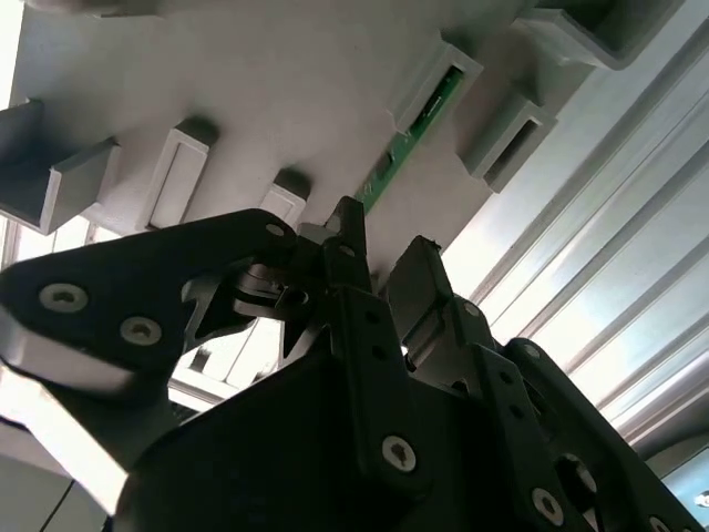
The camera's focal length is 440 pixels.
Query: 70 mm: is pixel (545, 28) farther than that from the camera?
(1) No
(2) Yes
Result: 2
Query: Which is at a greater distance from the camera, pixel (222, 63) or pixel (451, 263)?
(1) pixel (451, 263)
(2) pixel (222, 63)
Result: 1
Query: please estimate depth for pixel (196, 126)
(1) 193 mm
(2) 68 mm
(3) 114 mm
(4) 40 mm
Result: 1
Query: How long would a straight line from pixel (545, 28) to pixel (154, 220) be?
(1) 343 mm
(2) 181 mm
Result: 2
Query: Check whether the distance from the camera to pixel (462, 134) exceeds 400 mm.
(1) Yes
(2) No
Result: 2
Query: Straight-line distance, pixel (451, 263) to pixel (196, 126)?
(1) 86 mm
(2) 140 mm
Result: 2
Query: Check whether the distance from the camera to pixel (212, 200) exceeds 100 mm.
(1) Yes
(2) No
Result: 1
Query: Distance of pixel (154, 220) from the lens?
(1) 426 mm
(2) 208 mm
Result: 2
